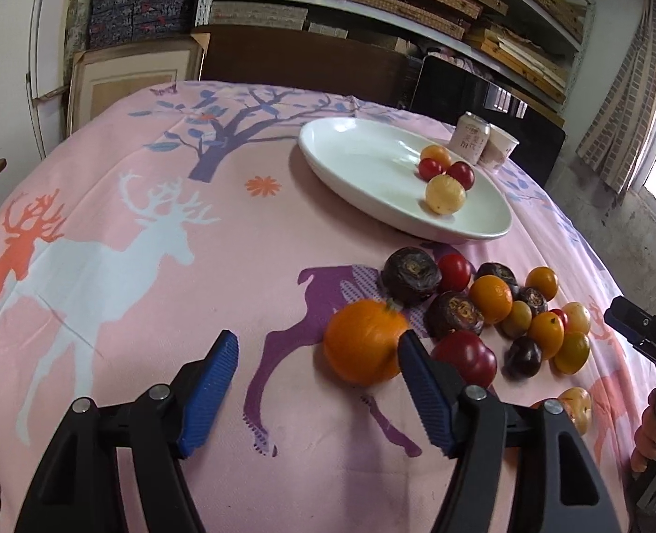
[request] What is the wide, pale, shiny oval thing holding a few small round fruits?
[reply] A plate
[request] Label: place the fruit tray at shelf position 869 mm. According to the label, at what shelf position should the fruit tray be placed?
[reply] The fruit tray should be placed at shelf position 869 mm.
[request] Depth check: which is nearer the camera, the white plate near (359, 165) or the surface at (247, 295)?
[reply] the surface at (247, 295)
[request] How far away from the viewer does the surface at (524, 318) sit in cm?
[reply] 18.3 cm
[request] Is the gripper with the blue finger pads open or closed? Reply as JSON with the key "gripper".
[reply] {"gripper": "open"}
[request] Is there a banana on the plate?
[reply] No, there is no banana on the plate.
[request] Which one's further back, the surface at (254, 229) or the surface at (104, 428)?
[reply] the surface at (254, 229)
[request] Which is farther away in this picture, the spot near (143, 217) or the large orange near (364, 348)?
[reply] the spot near (143, 217)
